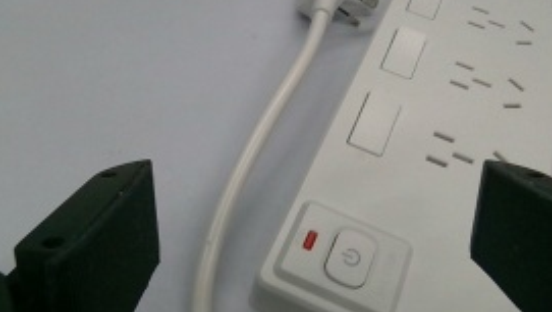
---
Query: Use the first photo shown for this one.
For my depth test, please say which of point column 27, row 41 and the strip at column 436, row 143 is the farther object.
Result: Point column 27, row 41.
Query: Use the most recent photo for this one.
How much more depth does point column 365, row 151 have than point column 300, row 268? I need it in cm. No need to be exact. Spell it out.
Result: Three centimetres.
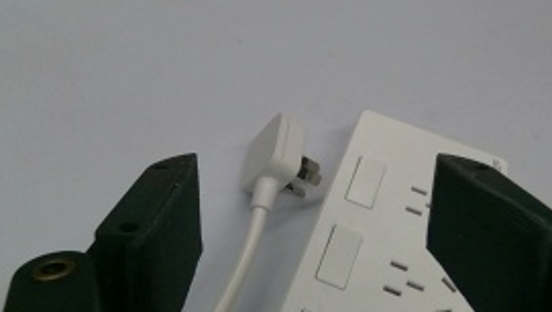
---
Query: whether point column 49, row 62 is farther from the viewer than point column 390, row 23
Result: Nope.
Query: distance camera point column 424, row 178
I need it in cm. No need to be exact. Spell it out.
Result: Twenty-three centimetres.
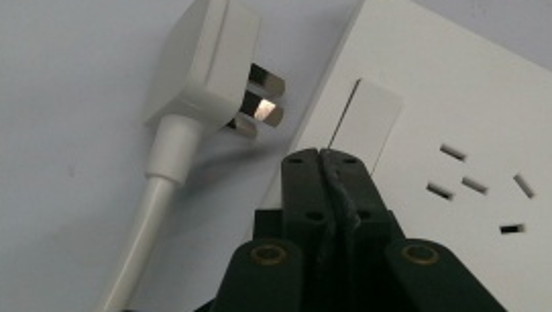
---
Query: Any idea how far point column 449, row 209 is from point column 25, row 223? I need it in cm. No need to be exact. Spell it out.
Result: Twelve centimetres.
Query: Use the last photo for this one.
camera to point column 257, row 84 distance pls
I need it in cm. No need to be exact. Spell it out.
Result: Fourteen centimetres.
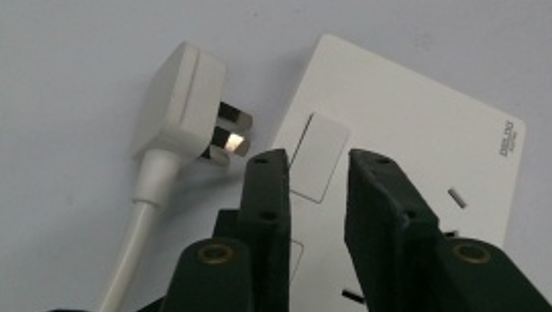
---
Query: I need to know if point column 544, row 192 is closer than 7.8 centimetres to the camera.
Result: Nope.
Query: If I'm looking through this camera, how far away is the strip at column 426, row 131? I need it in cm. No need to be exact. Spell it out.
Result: Fifteen centimetres.
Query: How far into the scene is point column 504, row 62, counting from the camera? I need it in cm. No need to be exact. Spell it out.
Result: Twenty centimetres.
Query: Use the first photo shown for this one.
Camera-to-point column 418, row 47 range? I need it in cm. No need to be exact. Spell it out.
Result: Twenty centimetres.
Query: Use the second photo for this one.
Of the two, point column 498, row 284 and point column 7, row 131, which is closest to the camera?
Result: Point column 498, row 284.
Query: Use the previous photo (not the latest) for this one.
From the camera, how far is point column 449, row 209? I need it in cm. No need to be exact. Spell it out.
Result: Twelve centimetres.
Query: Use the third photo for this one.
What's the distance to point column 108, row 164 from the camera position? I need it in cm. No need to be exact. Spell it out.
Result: Fourteen centimetres.
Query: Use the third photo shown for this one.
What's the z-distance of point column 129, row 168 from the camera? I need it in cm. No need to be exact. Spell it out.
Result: Fourteen centimetres.
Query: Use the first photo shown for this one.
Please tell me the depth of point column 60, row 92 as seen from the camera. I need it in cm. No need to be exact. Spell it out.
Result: Twenty centimetres.
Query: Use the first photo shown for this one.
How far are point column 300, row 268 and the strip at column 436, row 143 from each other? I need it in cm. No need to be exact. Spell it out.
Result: Eight centimetres.
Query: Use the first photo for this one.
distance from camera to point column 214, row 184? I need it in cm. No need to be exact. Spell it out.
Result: Eighteen centimetres.
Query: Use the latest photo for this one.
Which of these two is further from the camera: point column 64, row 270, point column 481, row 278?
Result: Point column 64, row 270.
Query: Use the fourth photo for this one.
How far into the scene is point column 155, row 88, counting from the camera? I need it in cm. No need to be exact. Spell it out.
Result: Sixteen centimetres.
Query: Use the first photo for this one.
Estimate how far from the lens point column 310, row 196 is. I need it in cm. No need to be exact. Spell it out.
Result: Fifteen centimetres.
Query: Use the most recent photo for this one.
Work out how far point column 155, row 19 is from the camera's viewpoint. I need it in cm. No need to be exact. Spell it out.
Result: Nineteen centimetres.
